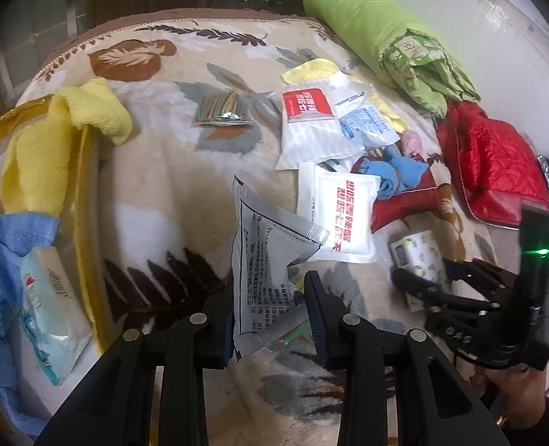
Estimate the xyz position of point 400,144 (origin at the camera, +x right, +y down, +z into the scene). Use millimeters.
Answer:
(187, -117, 285)

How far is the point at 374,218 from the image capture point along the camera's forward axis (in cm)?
19.5

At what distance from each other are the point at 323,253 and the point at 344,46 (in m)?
0.455

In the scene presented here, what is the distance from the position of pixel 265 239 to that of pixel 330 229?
0.084 metres

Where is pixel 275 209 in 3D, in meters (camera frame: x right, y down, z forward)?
(0.000, -0.007, 0.111)

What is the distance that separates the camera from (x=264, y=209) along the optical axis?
0.107 metres

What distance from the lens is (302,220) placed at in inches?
4.67

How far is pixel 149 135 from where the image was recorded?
15.8 cm

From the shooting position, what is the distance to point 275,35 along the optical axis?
0.322m

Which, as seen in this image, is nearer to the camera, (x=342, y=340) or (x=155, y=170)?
(x=342, y=340)

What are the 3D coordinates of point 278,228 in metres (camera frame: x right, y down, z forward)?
(0.002, 0.003, 0.109)

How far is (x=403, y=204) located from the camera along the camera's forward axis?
208mm

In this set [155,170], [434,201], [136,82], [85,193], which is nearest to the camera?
[85,193]

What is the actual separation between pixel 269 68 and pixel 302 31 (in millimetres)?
224

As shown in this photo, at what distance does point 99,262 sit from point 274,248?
0.349ft

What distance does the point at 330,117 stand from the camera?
0.172 metres

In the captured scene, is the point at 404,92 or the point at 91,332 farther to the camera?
the point at 404,92

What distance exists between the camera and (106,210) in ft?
0.419

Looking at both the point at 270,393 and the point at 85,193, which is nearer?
the point at 85,193

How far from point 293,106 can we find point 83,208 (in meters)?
0.180

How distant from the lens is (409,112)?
0.323 m

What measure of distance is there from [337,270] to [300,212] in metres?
0.057

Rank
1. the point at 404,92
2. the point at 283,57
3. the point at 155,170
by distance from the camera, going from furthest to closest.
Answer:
the point at 404,92 → the point at 283,57 → the point at 155,170
